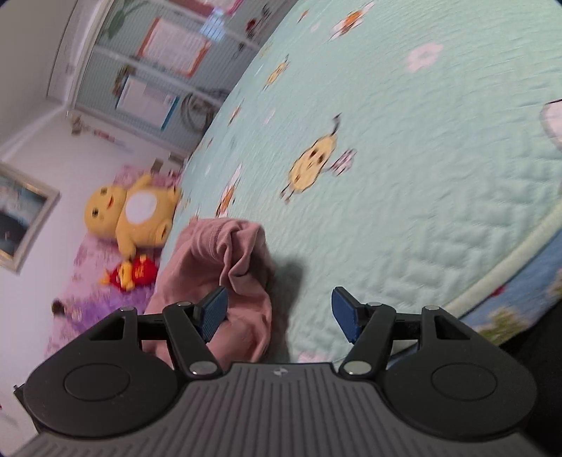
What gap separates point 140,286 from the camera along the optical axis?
1.172 metres

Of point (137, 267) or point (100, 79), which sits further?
point (100, 79)

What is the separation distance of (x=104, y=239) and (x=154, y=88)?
1.599m

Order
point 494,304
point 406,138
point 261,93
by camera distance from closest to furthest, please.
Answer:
1. point 494,304
2. point 406,138
3. point 261,93

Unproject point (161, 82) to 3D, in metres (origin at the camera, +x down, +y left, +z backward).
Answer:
(-1.409, 1.162, -2.030)

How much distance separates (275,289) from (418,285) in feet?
0.558

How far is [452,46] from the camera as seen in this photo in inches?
6.73

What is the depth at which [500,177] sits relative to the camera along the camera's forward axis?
0.117m

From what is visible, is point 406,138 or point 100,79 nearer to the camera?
point 406,138

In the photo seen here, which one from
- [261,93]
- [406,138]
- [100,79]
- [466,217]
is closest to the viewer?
[466,217]

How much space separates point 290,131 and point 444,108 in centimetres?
29.8

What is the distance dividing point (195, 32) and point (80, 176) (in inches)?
62.18

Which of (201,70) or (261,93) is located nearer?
(261,93)

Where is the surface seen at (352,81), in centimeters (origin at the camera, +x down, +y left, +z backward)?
(-20.7, -9.7, -31.6)

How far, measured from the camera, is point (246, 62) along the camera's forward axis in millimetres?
2035

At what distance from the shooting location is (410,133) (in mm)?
198

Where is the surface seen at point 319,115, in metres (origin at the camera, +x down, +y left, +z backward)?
(-0.169, -0.055, -0.362)

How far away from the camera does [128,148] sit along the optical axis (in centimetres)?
215.4

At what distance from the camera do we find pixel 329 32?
475 mm

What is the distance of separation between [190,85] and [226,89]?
0.355 m

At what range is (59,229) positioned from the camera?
1.296 meters

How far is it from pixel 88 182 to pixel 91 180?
38 mm

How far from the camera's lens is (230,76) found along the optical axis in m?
2.122
